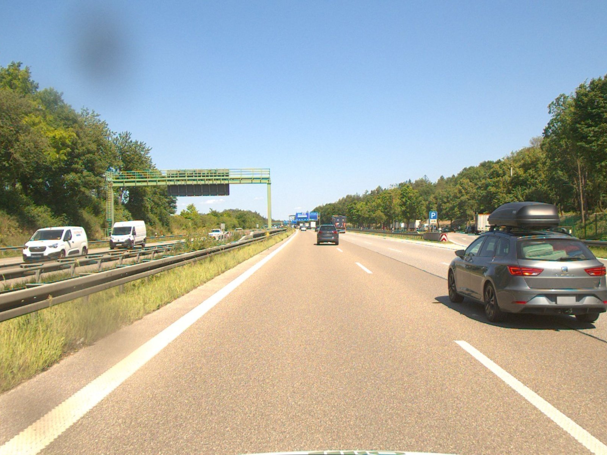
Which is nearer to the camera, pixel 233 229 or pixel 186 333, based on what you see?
pixel 186 333

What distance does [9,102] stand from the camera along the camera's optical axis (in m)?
56.2

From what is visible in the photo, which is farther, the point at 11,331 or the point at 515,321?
the point at 515,321

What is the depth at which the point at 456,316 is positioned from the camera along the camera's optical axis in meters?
10.8

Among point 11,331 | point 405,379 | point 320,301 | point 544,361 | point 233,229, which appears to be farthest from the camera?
point 233,229

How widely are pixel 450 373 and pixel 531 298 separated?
2134 mm

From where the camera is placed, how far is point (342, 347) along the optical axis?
819 cm

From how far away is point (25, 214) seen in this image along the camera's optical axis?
62.8 m

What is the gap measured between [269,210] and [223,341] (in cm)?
7099

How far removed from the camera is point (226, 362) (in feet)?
23.7

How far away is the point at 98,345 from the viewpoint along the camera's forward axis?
8.07 m

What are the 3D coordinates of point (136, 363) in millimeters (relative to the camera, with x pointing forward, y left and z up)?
(7223, 1949, -1509)

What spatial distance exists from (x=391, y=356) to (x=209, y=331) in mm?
3154

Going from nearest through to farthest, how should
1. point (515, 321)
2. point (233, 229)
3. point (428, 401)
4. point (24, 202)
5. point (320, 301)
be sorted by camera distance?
point (428, 401) → point (515, 321) → point (320, 301) → point (233, 229) → point (24, 202)

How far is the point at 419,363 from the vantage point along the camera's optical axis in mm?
7211

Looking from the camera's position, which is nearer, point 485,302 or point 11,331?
point 11,331

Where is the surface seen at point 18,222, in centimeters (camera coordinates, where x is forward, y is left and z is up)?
(6018, 2753, 43)

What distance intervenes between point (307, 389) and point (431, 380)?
1355mm

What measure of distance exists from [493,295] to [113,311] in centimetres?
599

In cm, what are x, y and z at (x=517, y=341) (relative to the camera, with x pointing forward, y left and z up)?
(847, -299, -152)

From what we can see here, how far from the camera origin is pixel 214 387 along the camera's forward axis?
20.2 ft

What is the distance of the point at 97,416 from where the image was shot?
5.20m

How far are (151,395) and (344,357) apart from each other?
2638 millimetres
